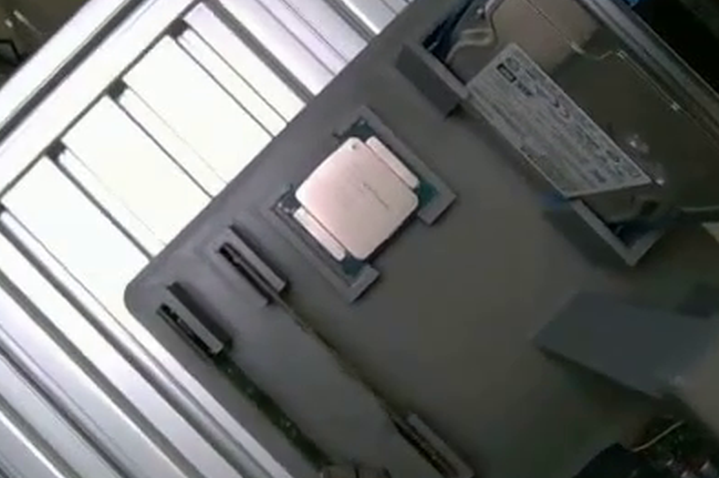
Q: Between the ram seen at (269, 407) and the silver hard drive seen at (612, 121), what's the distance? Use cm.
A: 18 centimeters
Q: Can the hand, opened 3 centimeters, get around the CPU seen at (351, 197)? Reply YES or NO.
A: NO
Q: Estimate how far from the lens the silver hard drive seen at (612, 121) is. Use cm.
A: 21 centimeters
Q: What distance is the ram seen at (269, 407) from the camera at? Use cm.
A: 31 centimeters
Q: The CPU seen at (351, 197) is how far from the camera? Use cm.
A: 31 centimeters
